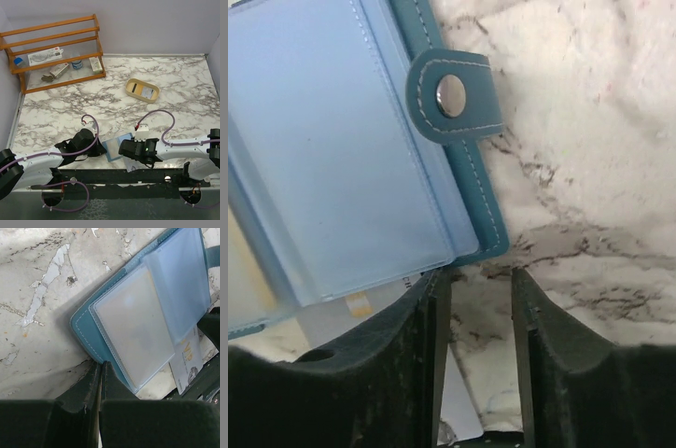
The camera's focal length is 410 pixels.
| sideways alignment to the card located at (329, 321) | 2.3 inches left |
